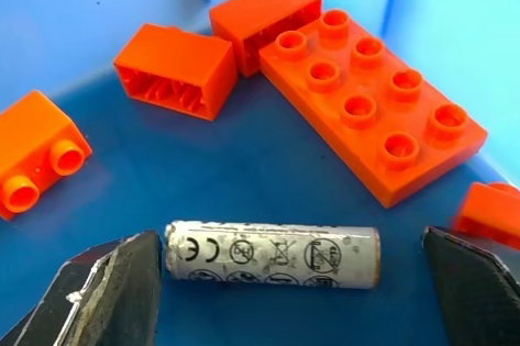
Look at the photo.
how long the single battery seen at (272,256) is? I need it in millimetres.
approximately 46 millimetres
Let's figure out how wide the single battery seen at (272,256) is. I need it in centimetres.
approximately 1.3 centimetres
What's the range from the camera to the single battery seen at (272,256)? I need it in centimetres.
approximately 9.3 centimetres
